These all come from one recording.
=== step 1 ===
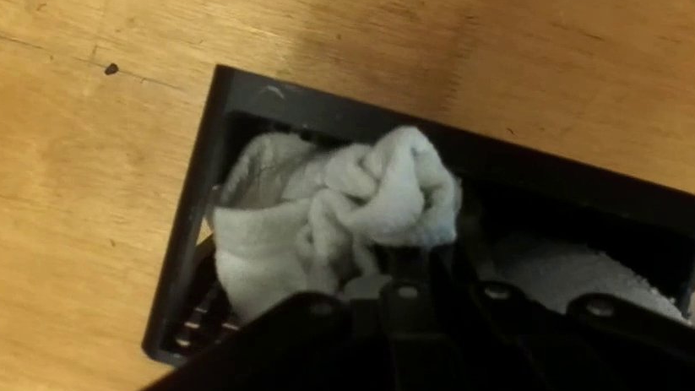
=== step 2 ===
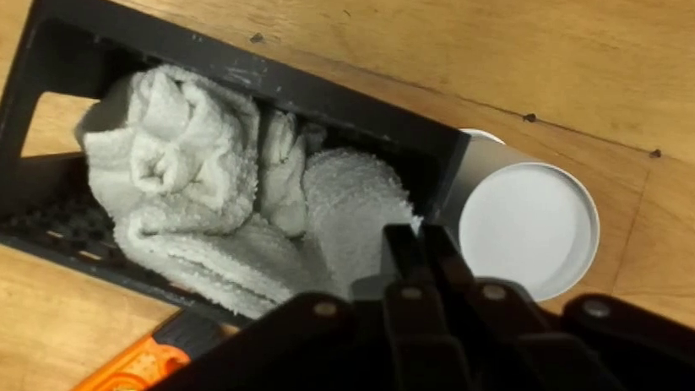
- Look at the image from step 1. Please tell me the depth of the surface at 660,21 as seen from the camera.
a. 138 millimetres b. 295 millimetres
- b.
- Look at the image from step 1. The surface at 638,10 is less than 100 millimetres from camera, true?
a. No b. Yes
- a.
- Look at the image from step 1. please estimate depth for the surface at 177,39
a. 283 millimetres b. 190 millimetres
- a.
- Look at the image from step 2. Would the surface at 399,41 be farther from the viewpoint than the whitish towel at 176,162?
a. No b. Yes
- b.
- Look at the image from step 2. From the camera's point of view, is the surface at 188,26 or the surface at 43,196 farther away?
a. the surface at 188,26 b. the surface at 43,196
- a.
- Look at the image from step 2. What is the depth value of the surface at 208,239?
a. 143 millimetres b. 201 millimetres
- b.
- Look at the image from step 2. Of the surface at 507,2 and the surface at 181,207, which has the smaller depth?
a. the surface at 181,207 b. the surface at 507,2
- a.
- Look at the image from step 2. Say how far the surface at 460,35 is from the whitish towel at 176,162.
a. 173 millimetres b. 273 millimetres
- a.
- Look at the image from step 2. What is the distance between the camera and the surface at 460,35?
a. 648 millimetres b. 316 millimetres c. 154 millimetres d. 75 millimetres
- b.
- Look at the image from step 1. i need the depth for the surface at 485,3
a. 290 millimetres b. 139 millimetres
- a.
